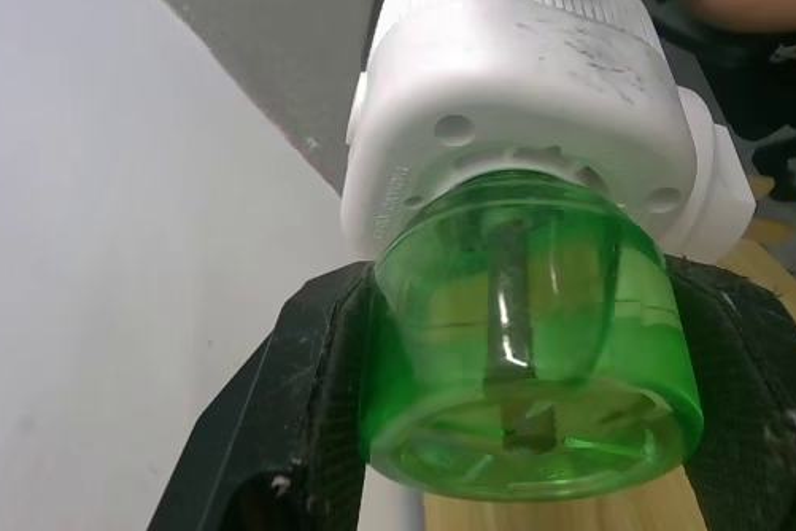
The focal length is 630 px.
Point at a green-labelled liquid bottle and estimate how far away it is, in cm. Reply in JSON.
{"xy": [528, 369], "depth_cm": 6.6}
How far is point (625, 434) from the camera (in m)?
0.076
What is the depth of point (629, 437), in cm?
7.6
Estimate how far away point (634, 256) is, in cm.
7.8
